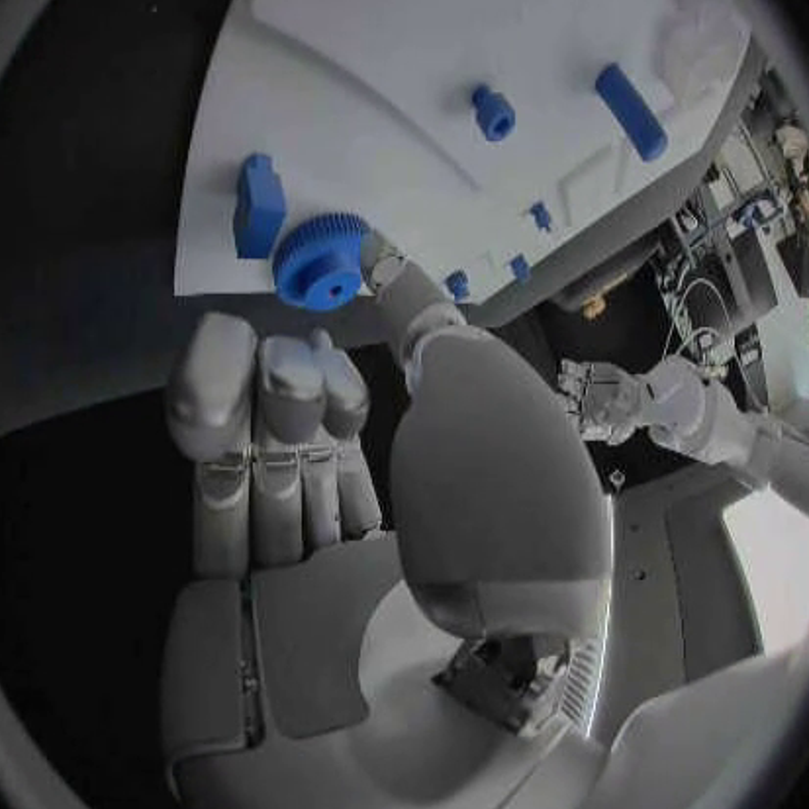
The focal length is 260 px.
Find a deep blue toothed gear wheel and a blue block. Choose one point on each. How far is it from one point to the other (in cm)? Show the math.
Deep blue toothed gear wheel: at (318, 267), depth ≈ 12.7 cm
Blue block: at (263, 208), depth ≈ 7.0 cm
Difference across the image ≈ 0.6 cm
Depth difference = 12.7 - 7.0 = 5.7 cm
Total distance = √(difference across the image² + depth difference²) = √(0.6² + 5.7²) = 5.7 cm
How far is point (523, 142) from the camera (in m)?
0.107
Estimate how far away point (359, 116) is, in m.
0.079
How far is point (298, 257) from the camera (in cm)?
12.1
